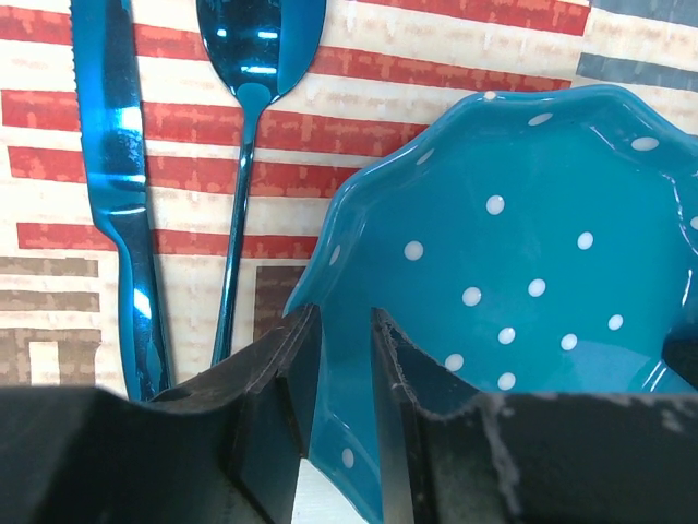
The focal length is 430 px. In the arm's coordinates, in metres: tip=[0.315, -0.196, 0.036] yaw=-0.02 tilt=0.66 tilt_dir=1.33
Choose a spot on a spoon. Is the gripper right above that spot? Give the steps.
Spoon: at (260, 43)
Going straight down, the gripper lands at: (335, 296)
Gap right in the picture ≈ -0.023 m
Gap up in the picture ≈ 0.088 m
Picture right, in the arm's axes = (cos(yaw), sin(yaw)) = (cos(-0.02), sin(-0.02)) = (1.000, -0.020)
Picture up, in the arm's axes = (-sin(yaw), cos(yaw)) = (0.020, 1.000)
Move = gap right * picture right + gap up * picture up = -0.023 * (1.000, -0.020) + 0.088 * (0.020, 1.000) = (-0.021, 0.088) m
New position = tip + move = (0.315, -0.196) + (-0.021, 0.088) = (0.294, -0.108) m
Length of the move = sqrt((-0.021)^2 + 0.088^2) = 0.090 m
Lined up (within 0.02 m)? 0.090 >= 0.02, so no
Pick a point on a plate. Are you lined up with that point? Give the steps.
Plate: at (525, 237)
Going straight down, the gripper lands at: (335, 296)
Gap right in the picture ≈ 0.080 m
Gap up in the picture ≈ 0.021 m
Picture right, in the arm's axes = (cos(yaw), sin(yaw)) = (cos(-0.02), sin(-0.02)) = (1.000, -0.020)
Picture up, in the arm's axes = (-sin(yaw), cos(yaw)) = (0.020, 1.000)
Move = gap right * picture right + gap up * picture up = 0.080 * (1.000, -0.020) + 0.021 * (0.020, 1.000) = (0.080, 0.019) m
New position = tip + move = (0.315, -0.196) + (0.080, 0.019) = (0.395, -0.177) m
Length of the move = sqrt(0.080^2 + 0.019^2) = 0.082 m
Lined up (within 0.02 m)? 0.082 >= 0.02, so no
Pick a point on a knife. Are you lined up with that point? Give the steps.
Knife: at (103, 27)
Going straight down, the gripper lands at: (335, 296)
Gap right in the picture ≈ -0.073 m
Gap up in the picture ≈ 0.094 m
Picture right, in the arm's axes = (cos(yaw), sin(yaw)) = (cos(-0.02), sin(-0.02)) = (1.000, -0.020)
Picture up, in the arm's axes = (-sin(yaw), cos(yaw)) = (0.020, 1.000)
Move = gap right * picture right + gap up * picture up = -0.073 * (1.000, -0.020) + 0.094 * (0.020, 1.000) = (-0.071, 0.095) m
New position = tip + move = (0.315, -0.196) + (-0.071, 0.095) = (0.244, -0.101) m
Length of the move = sqrt((-0.071)^2 + 0.095^2) = 0.119 m
Lined up (within 0.02 m)? 0.119 >= 0.02, so no
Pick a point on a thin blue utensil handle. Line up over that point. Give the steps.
Thin blue utensil handle: at (142, 324)
Going straight down, the gripper lands at: (335, 296)
Gap right in the picture ≈ -0.072 m
Gap up in the picture ≈ -0.008 m
Picture right, in the arm's axes = (cos(yaw), sin(yaw)) = (cos(-0.02), sin(-0.02)) = (1.000, -0.020)
Picture up, in the arm's axes = (-sin(yaw), cos(yaw)) = (0.020, 1.000)
Move = gap right * picture right + gap up * picture up = -0.072 * (1.000, -0.020) + (-0.008) * (0.020, 1.000) = (-0.072, -0.007) m
New position = tip + move = (0.315, -0.196) + (-0.072, -0.007) = (0.243, -0.203) m
Length of the move = sqrt((-0.072)^2 + (-0.007)^2) = 0.072 m
Lined up before moving (within 0.02 m)? 0.072 >= 0.02, so no
